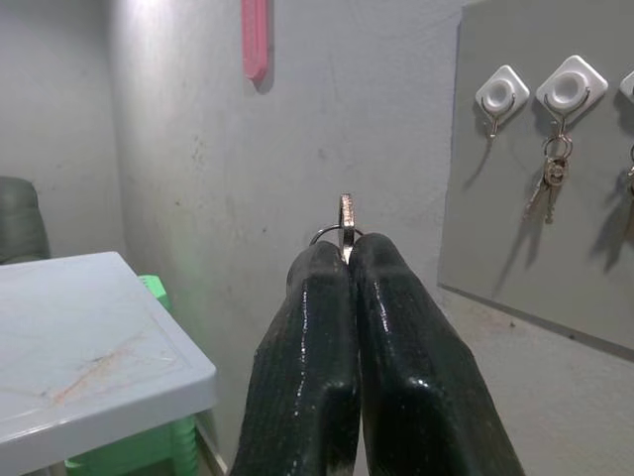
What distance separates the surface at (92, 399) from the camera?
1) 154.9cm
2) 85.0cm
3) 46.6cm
3) 46.6cm
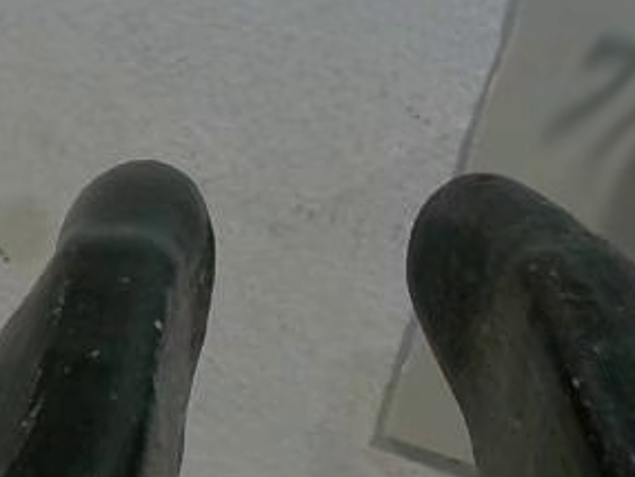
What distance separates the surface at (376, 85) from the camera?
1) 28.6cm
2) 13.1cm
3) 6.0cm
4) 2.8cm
1) 28.6cm
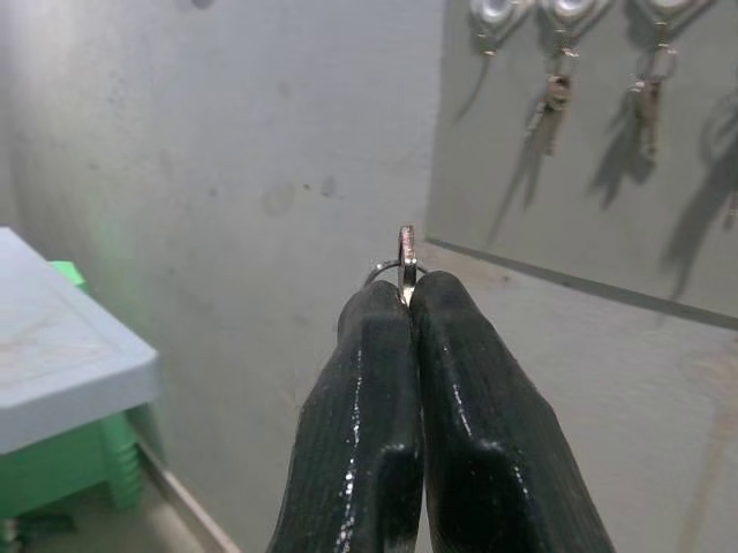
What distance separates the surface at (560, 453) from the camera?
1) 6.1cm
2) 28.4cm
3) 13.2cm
1) 6.1cm
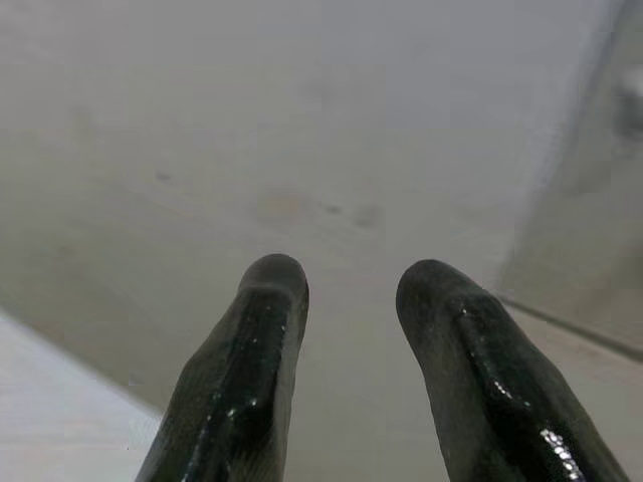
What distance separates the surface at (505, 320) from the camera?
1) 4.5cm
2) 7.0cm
2) 7.0cm
